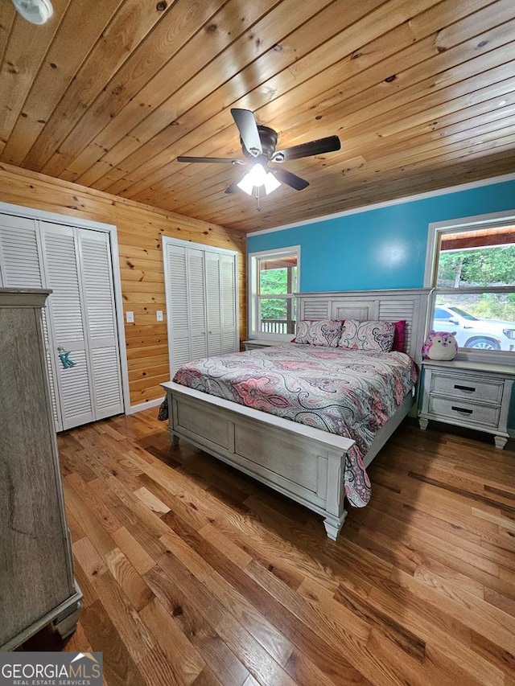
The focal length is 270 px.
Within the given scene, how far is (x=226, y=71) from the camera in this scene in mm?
1377

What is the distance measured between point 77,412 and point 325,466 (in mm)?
2614

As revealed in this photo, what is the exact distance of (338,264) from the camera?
11.9ft

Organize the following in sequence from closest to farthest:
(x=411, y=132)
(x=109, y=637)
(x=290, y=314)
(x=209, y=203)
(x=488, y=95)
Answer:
1. (x=109, y=637)
2. (x=488, y=95)
3. (x=411, y=132)
4. (x=209, y=203)
5. (x=290, y=314)

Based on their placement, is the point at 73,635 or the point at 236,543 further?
the point at 236,543

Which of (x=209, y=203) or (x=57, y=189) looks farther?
(x=209, y=203)

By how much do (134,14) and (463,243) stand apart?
10.5 ft

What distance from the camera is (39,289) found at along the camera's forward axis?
0.84m

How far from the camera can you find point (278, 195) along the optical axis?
9.53ft

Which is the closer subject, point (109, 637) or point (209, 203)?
point (109, 637)

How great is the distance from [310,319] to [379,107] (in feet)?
7.90

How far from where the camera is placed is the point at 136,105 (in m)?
1.62

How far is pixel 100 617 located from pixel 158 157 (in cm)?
285

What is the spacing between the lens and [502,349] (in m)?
2.70

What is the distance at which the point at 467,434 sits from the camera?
267 cm

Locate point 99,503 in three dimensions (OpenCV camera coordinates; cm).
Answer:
(-104, 106, 178)

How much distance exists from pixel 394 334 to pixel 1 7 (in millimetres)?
3426

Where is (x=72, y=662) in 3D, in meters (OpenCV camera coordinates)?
(-0.66, 1.14, 0.97)

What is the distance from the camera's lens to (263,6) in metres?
1.08

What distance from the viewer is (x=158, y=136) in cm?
191

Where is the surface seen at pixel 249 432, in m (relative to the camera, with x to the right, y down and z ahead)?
(-0.06, 0.61, 1.85)

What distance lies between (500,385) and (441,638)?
2027 millimetres

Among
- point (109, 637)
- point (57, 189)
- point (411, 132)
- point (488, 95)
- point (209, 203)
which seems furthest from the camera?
point (209, 203)
